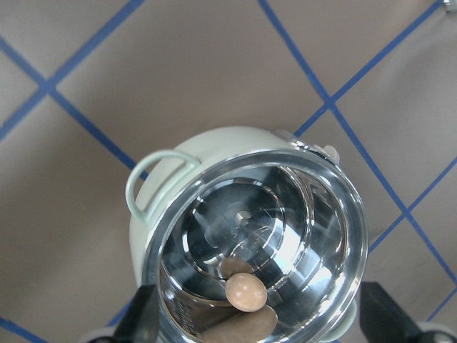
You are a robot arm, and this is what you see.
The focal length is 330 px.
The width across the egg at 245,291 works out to 1.8 inches.
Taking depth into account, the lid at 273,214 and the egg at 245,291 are 4.1 inches apart.
